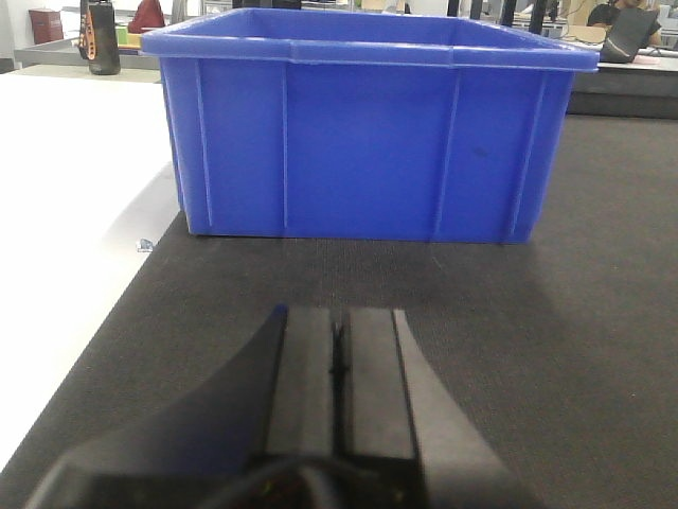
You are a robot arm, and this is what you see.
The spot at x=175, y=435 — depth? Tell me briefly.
2.7in or so.
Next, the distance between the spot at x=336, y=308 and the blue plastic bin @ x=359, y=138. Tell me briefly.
~5.6in
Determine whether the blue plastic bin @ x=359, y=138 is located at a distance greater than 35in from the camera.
no
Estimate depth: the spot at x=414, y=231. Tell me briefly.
Estimated at 18.5in.
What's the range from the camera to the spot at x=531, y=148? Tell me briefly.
About 17.1in from the camera.
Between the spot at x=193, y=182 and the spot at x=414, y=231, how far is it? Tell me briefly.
It's about 7.9in.
